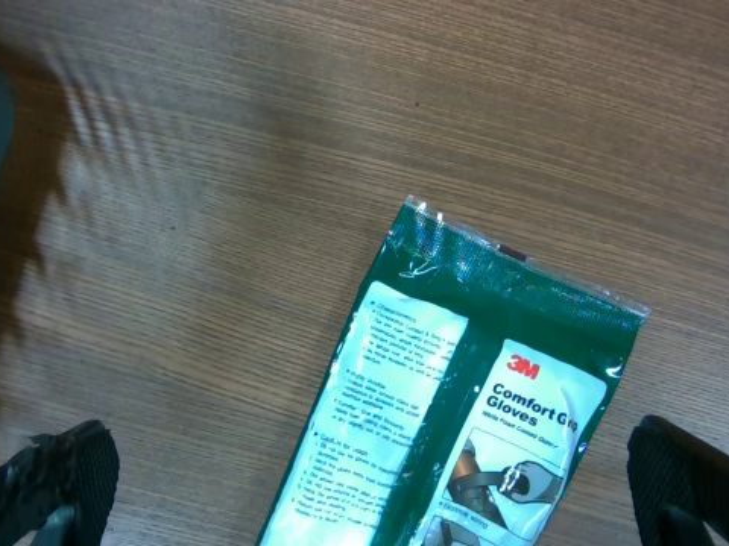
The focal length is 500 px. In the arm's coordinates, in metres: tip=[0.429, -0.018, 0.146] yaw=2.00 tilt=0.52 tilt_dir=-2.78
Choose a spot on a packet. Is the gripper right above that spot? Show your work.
Packet: at (485, 348)
Where the gripper would land: (359, 362)
Gap right in the image ≈ 0.062 m
Gap up in the image ≈ 0.007 m
Image right, in the arm's axes = (cos(yaw), sin(yaw)) = (cos(2.00), sin(2.00)) = (-0.416, 0.909)
Image up, in the arm's axes = (-sin(yaw), cos(yaw)) = (-0.909, -0.416)
Move = gap right × image right + gap up × image up = 0.062 × (-0.416, 0.909) + 0.007 × (-0.909, -0.416) = (-0.032, 0.053) m
Goal = tip + move = (0.429, -0.018) + (-0.032, 0.053) = (0.397, 0.035) m
Distance to move = √((-0.032)² + 0.053²) = 0.062 m
Lined up (within 0.02 m)? 0.062 ≥ 0.02, so no
